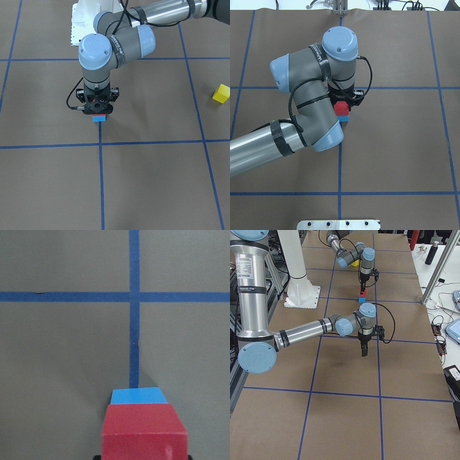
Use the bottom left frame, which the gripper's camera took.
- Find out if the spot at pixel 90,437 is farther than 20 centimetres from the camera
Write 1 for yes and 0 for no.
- 1
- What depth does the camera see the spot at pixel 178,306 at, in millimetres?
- 225 millimetres
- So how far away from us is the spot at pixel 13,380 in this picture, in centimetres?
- 23.8 centimetres
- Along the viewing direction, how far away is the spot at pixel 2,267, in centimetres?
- 22.8 centimetres
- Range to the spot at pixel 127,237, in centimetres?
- 22.0 centimetres
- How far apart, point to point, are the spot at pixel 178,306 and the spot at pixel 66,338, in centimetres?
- 11.9 centimetres
